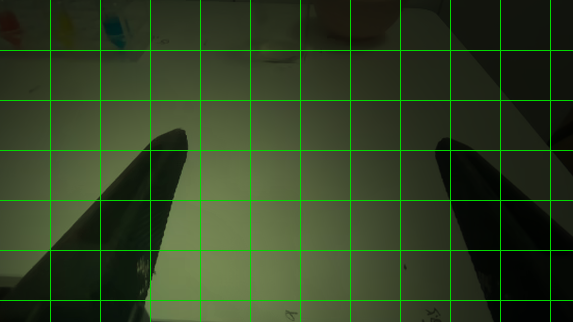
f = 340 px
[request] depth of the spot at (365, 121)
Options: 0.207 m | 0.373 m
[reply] 0.373 m
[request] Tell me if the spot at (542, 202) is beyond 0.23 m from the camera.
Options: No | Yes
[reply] Yes
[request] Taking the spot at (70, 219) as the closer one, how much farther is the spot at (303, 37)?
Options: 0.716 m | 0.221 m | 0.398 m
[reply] 0.221 m
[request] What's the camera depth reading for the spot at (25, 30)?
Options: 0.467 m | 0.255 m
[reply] 0.467 m
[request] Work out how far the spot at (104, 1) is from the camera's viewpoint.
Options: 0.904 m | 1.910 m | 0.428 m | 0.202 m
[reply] 0.428 m
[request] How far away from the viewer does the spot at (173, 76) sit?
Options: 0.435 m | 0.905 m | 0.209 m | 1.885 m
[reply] 0.435 m
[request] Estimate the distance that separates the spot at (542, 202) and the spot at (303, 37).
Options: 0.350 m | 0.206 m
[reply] 0.350 m
